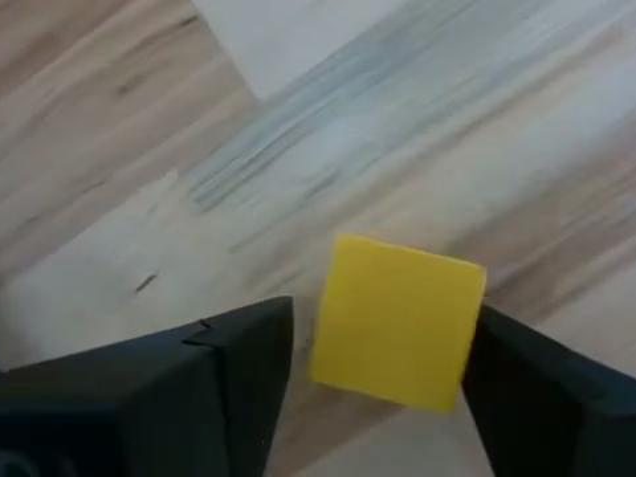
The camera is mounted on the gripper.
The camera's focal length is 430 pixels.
As far as I can tell, the point at 571,88 is 112 mm from the camera.
Between the point at 619,374 and the point at 194,314, the one more in the foreground is the point at 619,374.
The estimated distance from the point at 571,88 to the point at 202,190 is 104 mm.
The depth of the point at 202,190 is 122 mm.
The depth of the point at 429,241 is 116 mm.
Relative to the camera, the point at 586,247 sits at a depth of 112 mm.
